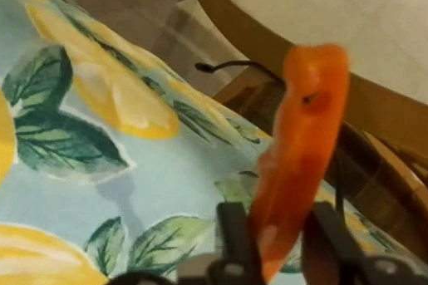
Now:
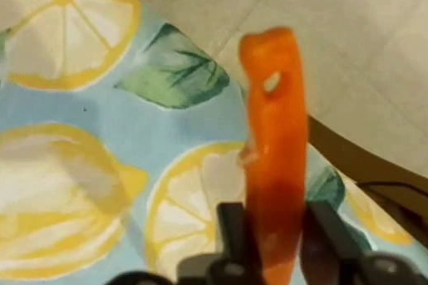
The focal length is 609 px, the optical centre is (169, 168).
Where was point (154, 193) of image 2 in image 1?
out of view
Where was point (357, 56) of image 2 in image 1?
out of view
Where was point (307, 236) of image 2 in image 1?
on the gripper
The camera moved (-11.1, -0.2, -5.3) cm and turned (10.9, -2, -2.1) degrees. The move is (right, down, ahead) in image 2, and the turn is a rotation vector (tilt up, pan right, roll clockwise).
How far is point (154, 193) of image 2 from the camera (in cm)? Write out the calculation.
In image 1: out of view, so can't triangulate
Estimated depth: about 26.5 cm
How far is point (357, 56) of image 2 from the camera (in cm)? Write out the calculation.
In image 1: out of view, so can't triangulate
Estimated depth: about 108.1 cm
